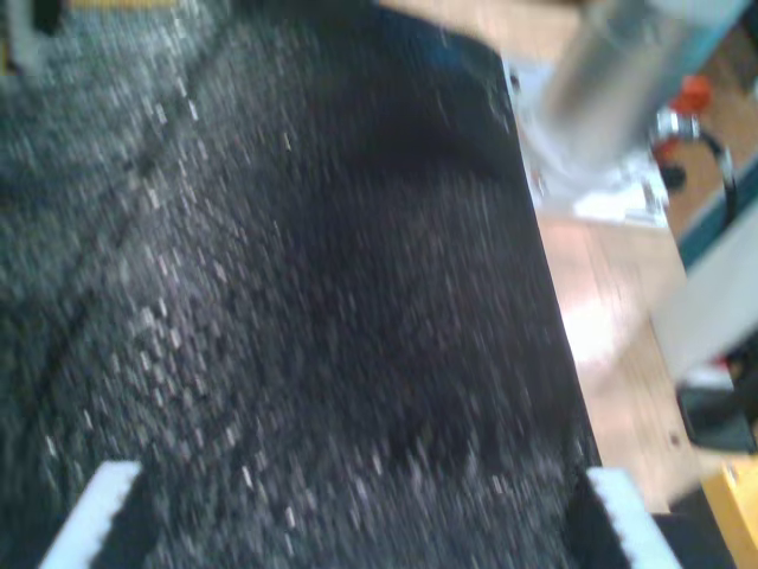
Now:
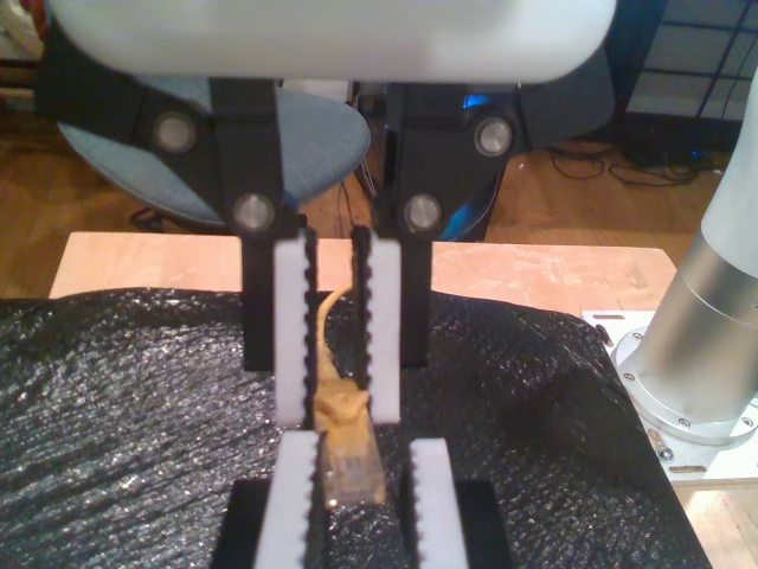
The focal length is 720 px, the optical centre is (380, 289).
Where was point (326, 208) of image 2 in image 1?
out of view
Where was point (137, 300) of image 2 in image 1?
out of view
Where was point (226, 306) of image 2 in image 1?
out of view
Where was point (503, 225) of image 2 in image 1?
hidden
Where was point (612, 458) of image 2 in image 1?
[480, 159]
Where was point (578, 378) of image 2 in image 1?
[468, 92]
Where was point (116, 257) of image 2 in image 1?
out of view
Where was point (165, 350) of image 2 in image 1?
out of view
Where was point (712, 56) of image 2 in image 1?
out of view
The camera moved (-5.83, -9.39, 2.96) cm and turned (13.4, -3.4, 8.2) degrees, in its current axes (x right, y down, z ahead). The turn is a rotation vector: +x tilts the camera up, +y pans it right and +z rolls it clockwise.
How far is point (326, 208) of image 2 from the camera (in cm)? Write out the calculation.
Same point in image 1: out of view, so can't triangulate
Depth ≈ 212.6 cm
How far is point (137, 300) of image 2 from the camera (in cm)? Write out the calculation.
Same point in image 1: out of view, so can't triangulate
Depth ≈ 51.8 cm
